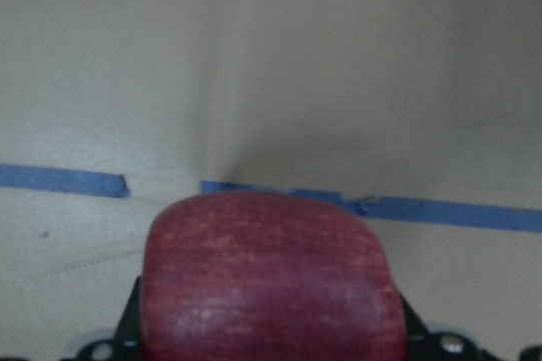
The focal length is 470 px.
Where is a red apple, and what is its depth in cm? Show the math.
Pixel: (258, 279)
Edge pixels: (142, 279), (391, 279)
Size in the image = 391 − 142 = 249 px
Real size ≈ 6.9 cm
Depth = focal length × real size / size in the image = 470 × 6.9 / 249 = 13.0 cm
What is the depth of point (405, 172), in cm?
19.3
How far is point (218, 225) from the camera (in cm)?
13.3
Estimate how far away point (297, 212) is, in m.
0.138
